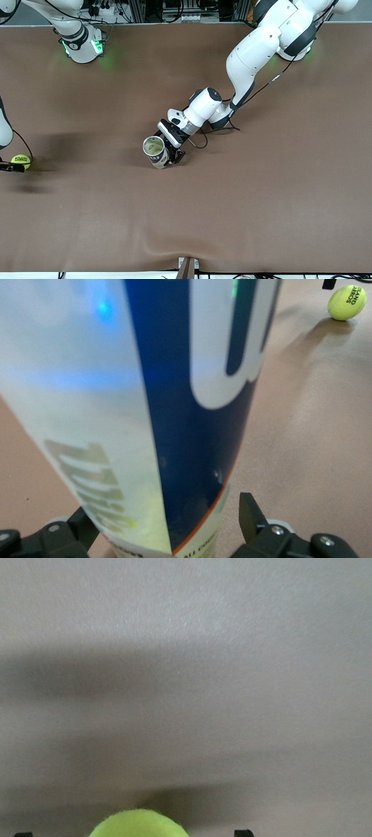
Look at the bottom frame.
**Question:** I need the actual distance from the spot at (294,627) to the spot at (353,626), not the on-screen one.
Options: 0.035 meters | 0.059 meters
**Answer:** 0.035 meters

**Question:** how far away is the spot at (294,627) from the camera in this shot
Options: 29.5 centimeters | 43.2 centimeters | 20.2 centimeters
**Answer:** 20.2 centimeters

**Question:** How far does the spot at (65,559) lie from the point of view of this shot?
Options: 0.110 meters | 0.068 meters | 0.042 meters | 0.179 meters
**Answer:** 0.179 meters

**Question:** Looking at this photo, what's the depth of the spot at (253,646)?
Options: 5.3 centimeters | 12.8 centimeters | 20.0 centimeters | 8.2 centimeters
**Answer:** 20.0 centimeters

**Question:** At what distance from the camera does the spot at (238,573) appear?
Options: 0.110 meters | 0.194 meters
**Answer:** 0.194 meters

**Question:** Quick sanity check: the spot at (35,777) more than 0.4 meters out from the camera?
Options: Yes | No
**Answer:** No

